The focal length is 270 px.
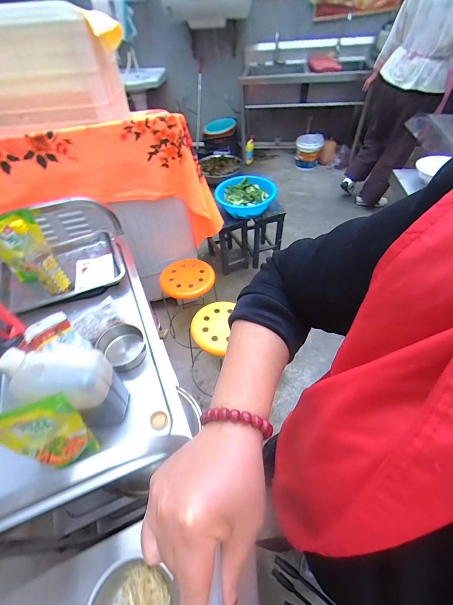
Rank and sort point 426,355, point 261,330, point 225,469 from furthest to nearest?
point 261,330
point 225,469
point 426,355

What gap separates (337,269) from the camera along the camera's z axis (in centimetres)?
28.9

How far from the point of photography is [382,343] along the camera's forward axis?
18.0 cm

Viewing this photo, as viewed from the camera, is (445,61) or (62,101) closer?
(62,101)

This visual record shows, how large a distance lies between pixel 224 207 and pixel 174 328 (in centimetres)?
76.1

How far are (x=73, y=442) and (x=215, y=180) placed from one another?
247.0 cm

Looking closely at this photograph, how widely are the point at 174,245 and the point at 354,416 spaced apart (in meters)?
1.335

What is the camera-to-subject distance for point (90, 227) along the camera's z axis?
3.826 feet

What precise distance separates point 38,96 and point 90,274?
0.718 metres

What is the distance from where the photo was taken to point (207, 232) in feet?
4.377

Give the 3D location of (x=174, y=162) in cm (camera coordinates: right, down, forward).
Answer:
(-20.7, -55.0, 108.2)

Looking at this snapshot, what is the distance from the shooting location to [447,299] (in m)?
0.149

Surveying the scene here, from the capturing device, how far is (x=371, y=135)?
2.078 m

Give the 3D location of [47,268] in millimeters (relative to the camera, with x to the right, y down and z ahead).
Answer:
(-524, -98, 778)

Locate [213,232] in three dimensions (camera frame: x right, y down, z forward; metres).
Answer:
(-0.064, -0.337, 1.326)

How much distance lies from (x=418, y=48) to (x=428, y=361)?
200.3 cm

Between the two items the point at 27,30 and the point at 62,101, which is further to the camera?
the point at 62,101

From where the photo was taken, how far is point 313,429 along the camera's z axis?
0.246m

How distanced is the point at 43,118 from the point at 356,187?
221.1 cm

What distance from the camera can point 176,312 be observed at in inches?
64.61

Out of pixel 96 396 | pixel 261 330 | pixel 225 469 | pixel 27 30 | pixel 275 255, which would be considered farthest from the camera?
pixel 27 30

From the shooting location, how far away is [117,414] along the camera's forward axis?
1.876 feet
